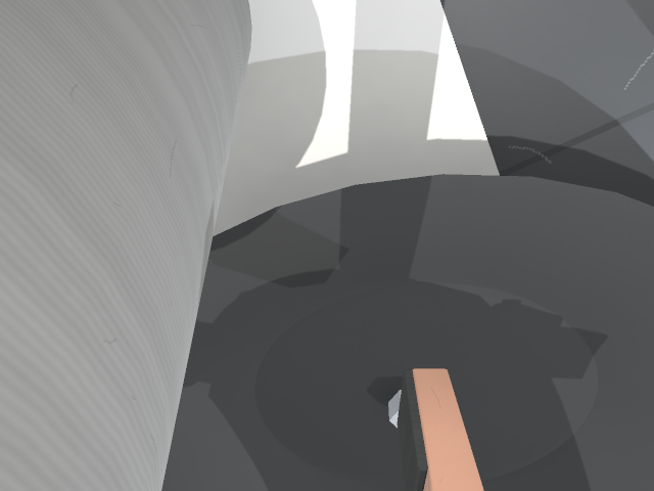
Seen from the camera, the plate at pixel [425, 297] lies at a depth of 13.4 centimetres.
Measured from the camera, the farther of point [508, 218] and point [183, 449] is point [183, 449].
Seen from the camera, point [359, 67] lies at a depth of 10.2 centimetres.
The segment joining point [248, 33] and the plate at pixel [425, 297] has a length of 7.8 centimetres.
